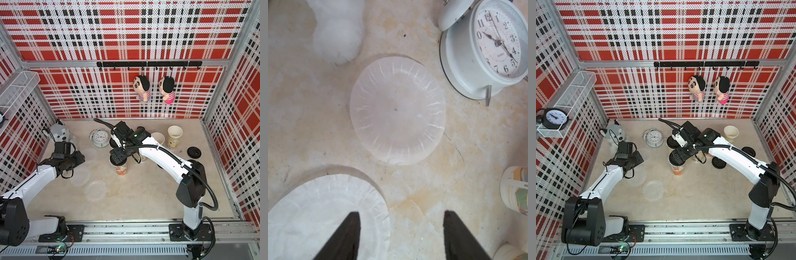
Does the loose sheet at x=302, y=226 appear on the left or right relative to the tool tip?
Answer:
left
What's the left/right, up/down, in/out move that gets the jaws onto the white alarm clock at x=493, y=46? Give it in m. No need to be exact.
Answer:
0.11 meters to the right, 0.07 meters up and 0.17 meters forward
depth from camera for the loose sheet at x=302, y=226
Give it in m. No need to be exact.
Answer:
approximately 0.16 meters
